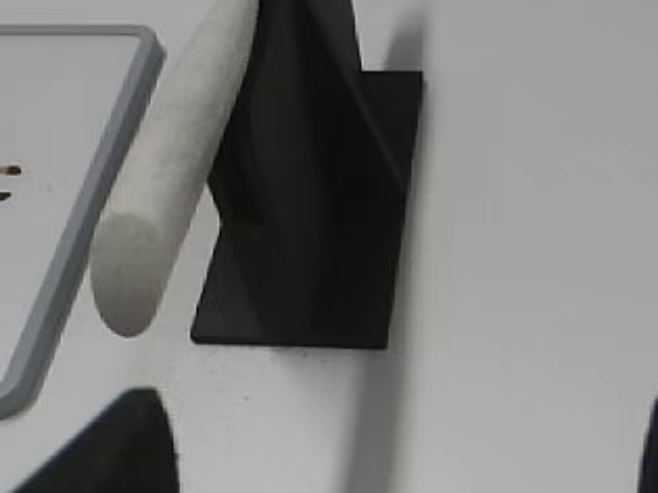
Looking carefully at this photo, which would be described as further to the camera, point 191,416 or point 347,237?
point 347,237

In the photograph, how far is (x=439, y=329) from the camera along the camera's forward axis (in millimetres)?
394

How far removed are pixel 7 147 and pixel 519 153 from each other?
0.23 metres

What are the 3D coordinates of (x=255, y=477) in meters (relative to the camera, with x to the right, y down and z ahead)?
(-0.026, 0.082, 0.366)

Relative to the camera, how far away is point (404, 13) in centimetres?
51.5

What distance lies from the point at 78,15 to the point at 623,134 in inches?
11.17

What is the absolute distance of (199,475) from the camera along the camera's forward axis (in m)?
0.37

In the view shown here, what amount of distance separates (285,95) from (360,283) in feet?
0.30

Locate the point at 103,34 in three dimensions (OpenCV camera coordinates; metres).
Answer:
(-0.111, -0.105, 0.525)

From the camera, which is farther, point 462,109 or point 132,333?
point 462,109

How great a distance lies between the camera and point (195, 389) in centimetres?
39.4

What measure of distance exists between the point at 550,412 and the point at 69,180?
9.21 inches

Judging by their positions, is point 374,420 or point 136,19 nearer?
point 374,420

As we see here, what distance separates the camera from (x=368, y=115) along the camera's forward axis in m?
0.41

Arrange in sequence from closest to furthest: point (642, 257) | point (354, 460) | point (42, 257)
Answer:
point (354, 460) → point (642, 257) → point (42, 257)

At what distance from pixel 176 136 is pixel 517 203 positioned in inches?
7.80

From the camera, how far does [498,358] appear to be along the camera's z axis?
0.38m

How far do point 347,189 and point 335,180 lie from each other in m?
0.01

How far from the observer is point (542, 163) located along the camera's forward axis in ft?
1.44

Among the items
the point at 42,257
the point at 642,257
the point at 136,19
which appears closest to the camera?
the point at 642,257

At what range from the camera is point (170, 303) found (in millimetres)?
422

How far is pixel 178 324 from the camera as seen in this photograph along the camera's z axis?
1.358ft

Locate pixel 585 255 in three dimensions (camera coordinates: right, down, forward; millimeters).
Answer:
(103, 4, 405)
